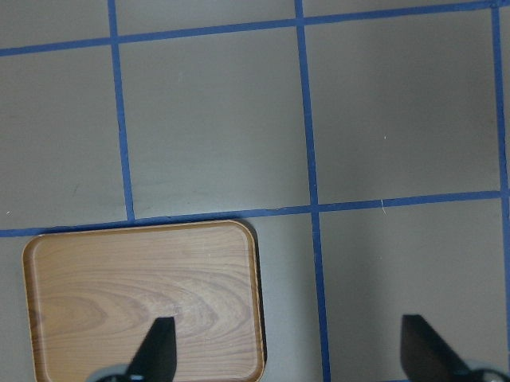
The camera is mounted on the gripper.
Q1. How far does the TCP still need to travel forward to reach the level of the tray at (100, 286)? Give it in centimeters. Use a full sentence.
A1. Along the gripper's pointing direction, the tray at (100, 286) lies ahead of the fingertips by 32.6 cm.

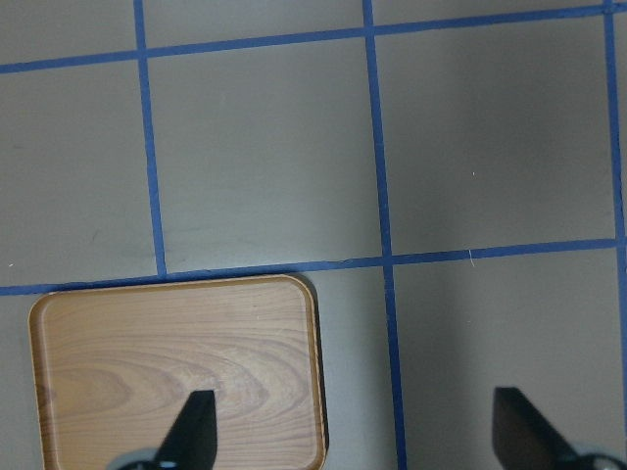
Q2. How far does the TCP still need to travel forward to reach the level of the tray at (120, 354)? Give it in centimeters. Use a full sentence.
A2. Along the gripper's pointing direction, the tray at (120, 354) lies ahead of the fingertips by 32.6 cm.

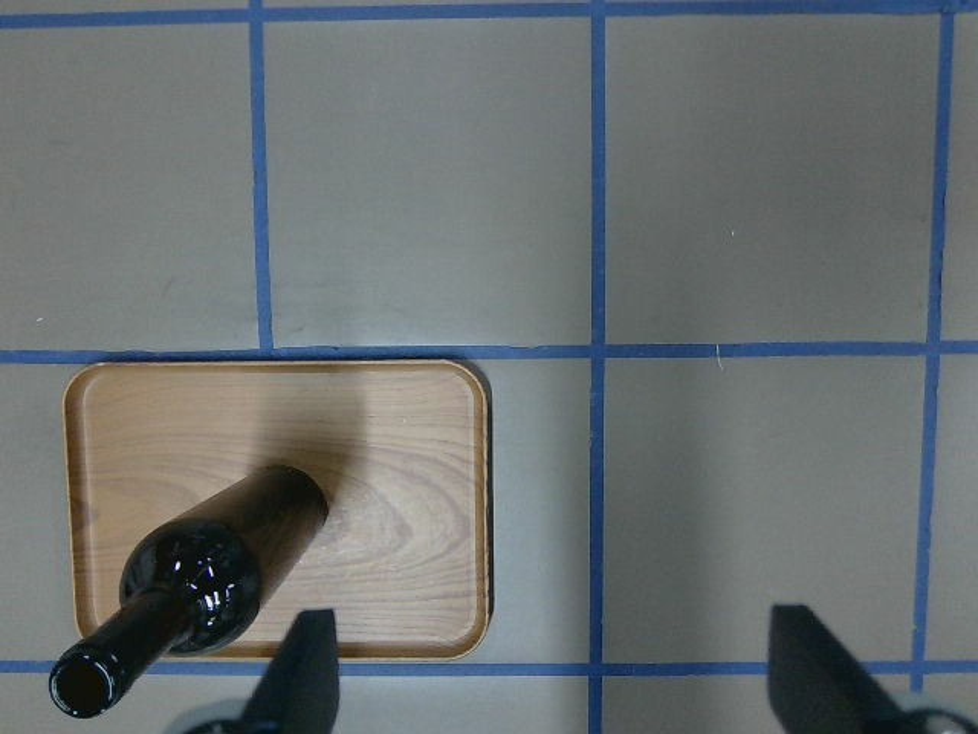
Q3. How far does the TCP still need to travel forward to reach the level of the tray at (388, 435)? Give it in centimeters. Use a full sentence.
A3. Along the gripper's pointing direction, the tray at (388, 435) lies ahead of the fingertips by 36.2 cm.

